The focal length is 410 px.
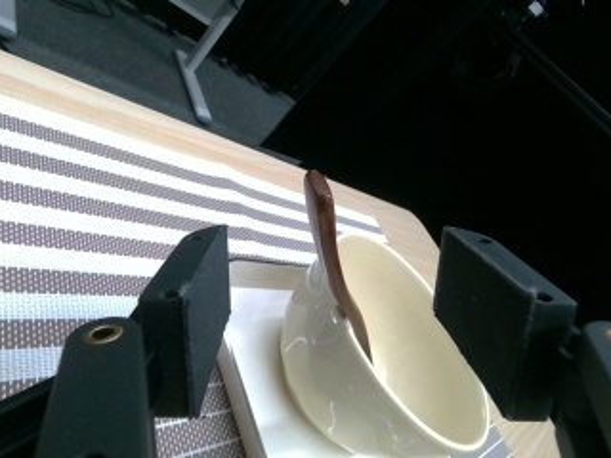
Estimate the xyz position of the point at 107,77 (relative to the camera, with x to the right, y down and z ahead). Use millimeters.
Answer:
(-705, -541, 1447)

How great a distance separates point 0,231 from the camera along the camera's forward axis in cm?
16.4

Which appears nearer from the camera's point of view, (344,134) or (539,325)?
(539,325)

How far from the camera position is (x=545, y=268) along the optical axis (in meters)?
1.246

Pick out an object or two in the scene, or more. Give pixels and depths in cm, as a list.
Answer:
- bowl (390,363): 25.7 cm

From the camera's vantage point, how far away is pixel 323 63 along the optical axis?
2.499 meters

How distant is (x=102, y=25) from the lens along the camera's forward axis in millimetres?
1648

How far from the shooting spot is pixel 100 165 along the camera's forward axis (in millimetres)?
226

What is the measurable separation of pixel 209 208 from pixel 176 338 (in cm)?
20.9

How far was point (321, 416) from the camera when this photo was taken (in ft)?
0.636

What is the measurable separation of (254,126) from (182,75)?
0.412m

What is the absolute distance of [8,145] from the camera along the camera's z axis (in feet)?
0.629

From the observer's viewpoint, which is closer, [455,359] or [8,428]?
[8,428]

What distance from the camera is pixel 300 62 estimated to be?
7.984 feet

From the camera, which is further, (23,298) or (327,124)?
(327,124)

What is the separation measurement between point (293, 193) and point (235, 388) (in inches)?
8.64

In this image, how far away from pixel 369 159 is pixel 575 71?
0.730m

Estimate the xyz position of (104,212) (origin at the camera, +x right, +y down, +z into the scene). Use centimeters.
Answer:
(-10.3, -0.8, 20.8)
